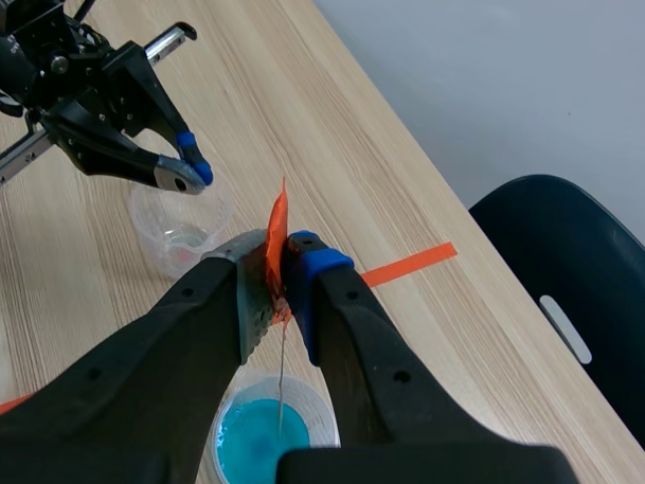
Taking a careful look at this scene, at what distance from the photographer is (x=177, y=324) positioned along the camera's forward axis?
0.251ft

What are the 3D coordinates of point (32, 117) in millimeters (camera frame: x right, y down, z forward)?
(-178, -77, 251)

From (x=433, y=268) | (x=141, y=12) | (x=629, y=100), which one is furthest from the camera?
(x=629, y=100)

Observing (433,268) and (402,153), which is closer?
(433,268)

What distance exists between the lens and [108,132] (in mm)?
235

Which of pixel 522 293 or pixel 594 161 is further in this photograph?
pixel 594 161

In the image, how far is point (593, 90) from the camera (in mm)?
889

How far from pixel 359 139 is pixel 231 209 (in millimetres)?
235

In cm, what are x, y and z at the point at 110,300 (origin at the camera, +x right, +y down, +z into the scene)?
(-21.2, 5.8, 41.2)

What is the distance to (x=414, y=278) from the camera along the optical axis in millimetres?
519

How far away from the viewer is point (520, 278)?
2.083ft

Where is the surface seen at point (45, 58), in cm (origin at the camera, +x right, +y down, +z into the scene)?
(-15.2, -10.1, 22.4)

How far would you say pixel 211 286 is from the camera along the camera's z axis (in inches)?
3.58

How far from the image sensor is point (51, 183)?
461 mm

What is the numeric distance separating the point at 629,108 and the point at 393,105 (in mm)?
523

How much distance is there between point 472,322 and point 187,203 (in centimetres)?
37.3

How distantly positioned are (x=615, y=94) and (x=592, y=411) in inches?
28.82

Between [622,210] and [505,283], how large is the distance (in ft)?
2.80

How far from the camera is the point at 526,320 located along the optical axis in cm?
52.8

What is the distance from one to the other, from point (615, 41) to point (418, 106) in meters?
0.41

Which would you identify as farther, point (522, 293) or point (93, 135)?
point (522, 293)

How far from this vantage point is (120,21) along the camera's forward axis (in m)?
0.63

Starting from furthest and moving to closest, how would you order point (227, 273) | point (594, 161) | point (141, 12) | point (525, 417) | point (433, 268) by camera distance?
1. point (594, 161)
2. point (141, 12)
3. point (433, 268)
4. point (525, 417)
5. point (227, 273)
